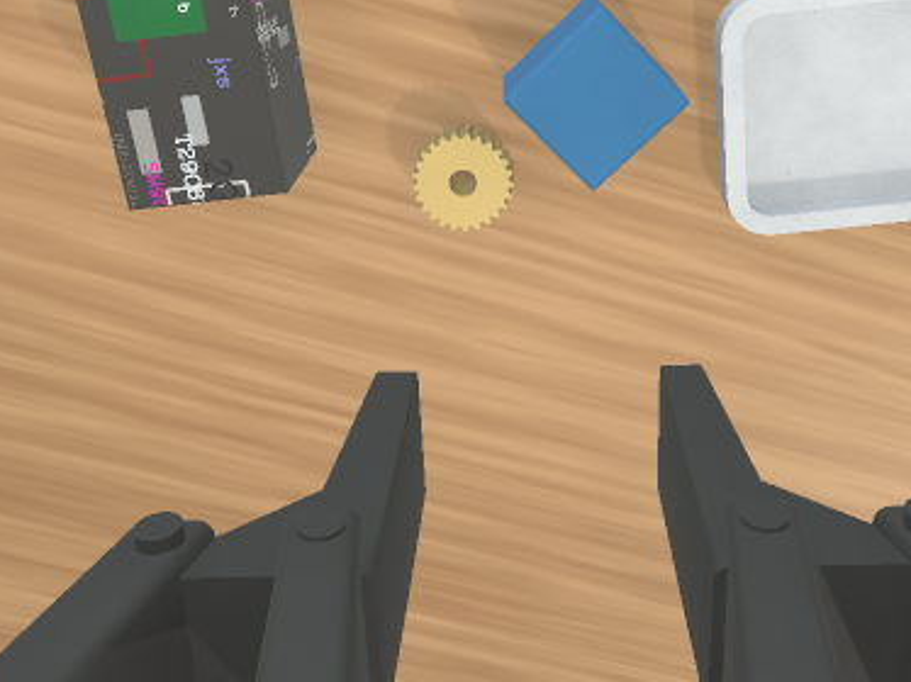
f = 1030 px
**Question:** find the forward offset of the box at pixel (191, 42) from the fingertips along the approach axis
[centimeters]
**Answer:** 17.0cm

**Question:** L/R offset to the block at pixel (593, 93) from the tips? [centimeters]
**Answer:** 1.8cm to the right

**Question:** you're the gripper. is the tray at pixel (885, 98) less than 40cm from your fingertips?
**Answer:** yes

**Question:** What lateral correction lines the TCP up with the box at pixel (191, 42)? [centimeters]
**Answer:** 9.4cm to the left

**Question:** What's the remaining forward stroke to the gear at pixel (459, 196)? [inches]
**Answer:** 8.2in

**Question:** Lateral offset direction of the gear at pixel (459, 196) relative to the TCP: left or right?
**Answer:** left

